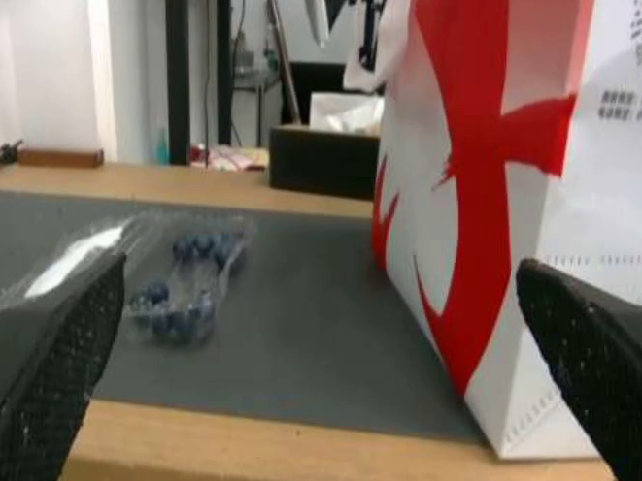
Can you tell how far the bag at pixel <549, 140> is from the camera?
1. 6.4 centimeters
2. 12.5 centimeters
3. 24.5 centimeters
3
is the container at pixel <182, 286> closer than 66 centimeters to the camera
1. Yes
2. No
1
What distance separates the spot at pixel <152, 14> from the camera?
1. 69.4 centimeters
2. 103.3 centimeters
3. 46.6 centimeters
2
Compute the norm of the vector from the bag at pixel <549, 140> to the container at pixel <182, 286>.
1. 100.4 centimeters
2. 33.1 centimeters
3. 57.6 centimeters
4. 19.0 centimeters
2
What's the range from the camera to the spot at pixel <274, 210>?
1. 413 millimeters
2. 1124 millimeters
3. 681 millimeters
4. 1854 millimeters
3
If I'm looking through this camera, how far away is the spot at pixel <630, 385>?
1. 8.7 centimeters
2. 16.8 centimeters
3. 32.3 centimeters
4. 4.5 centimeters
1
